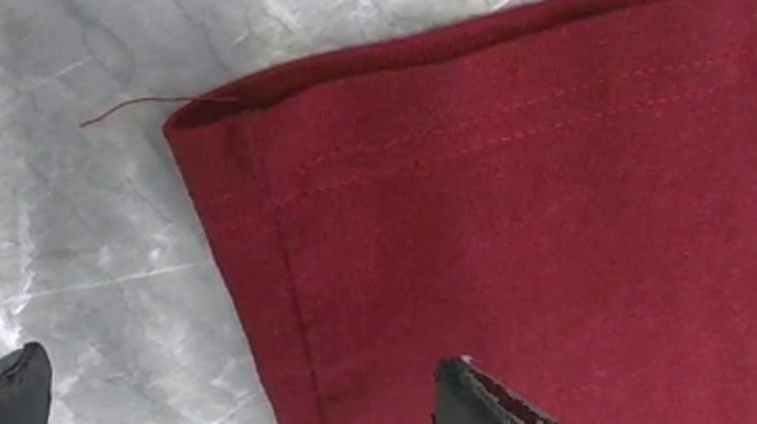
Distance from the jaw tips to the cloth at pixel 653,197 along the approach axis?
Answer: 0.038 metres
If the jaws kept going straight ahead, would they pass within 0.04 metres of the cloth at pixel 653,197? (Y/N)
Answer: N
